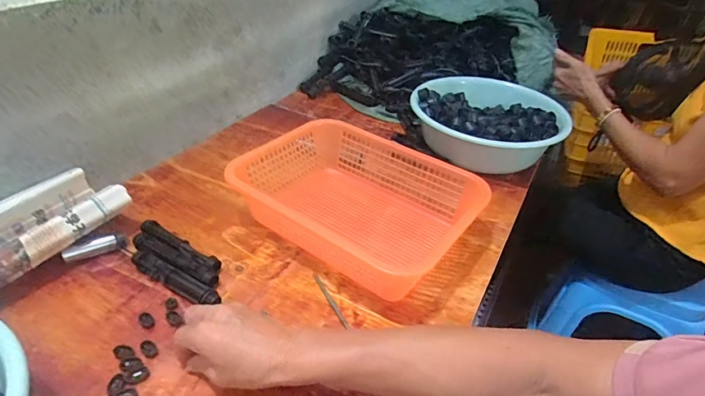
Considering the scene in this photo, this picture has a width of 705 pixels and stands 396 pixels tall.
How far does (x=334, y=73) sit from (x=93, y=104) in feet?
1.915

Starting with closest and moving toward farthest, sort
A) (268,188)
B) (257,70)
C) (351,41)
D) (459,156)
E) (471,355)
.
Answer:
(471,355) → (268,188) → (459,156) → (257,70) → (351,41)

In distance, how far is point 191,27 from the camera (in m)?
0.733

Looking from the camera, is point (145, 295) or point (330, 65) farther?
point (330, 65)

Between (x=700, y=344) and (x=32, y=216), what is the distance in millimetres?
755

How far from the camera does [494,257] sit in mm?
621

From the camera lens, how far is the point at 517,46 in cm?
108.0

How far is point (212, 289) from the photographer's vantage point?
20.78 inches

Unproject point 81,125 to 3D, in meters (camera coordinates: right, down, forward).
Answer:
(-0.402, -0.107, 0.628)

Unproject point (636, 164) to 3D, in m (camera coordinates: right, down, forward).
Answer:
(0.506, -0.061, 0.741)

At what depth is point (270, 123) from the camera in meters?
0.911

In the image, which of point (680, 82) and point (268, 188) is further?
point (680, 82)

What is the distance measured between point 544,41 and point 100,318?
109.0cm

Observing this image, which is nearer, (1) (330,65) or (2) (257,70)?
(2) (257,70)

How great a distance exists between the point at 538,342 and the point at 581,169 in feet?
3.127

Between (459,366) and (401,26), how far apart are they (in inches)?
37.93

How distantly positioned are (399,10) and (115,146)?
0.813m

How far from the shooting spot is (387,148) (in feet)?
2.297

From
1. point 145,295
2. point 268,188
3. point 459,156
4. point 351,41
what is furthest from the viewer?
point 351,41

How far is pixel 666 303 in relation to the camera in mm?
857

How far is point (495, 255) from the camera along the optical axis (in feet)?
2.047

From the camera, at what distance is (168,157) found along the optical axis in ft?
2.561

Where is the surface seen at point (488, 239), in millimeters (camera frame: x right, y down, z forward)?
(213, 64, 653)
